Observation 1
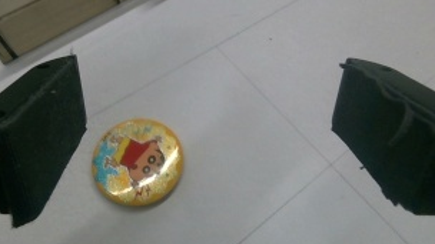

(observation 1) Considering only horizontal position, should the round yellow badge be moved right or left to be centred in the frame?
Right
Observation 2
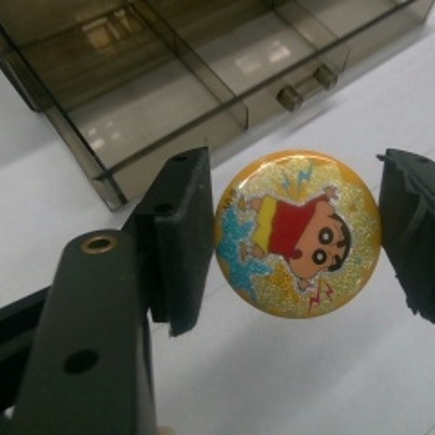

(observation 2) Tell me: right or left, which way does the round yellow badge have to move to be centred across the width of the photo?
Left
